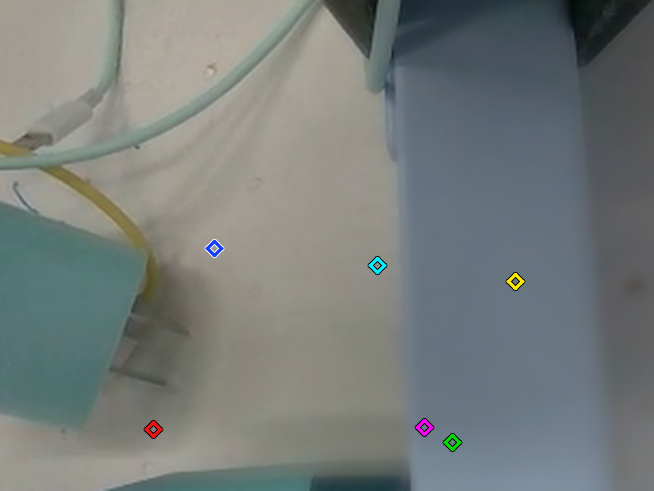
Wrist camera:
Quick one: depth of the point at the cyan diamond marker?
17.7 cm
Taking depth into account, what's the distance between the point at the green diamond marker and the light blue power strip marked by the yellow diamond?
2.3 cm
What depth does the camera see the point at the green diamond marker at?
10.9 cm
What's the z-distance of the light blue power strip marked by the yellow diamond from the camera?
11.1 cm
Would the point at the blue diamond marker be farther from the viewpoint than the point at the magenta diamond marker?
Yes
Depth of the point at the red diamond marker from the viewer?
21.0 cm
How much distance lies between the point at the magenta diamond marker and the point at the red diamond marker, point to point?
11.6 cm
